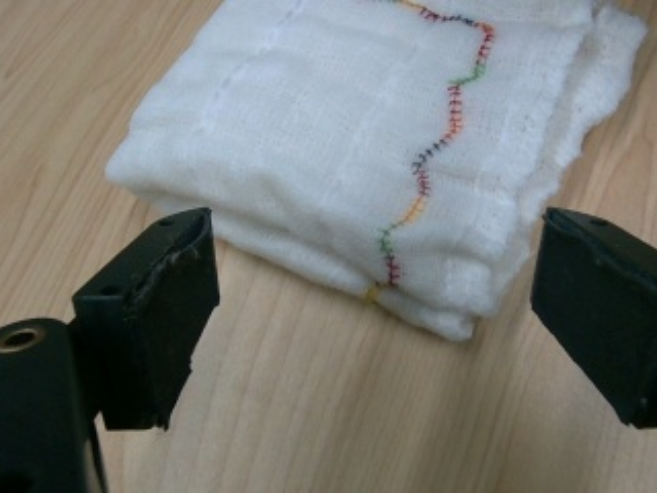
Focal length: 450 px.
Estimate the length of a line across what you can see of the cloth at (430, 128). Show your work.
True size ≈ 13.7 cm
Opposite edges: (209, 24), (556, 188)
Size in the image = sqrt((556 - 209)^2 + (188 - 24)^2) = 384 px
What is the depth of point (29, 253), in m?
0.186
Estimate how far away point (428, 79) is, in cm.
14.7
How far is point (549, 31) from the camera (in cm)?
14.8
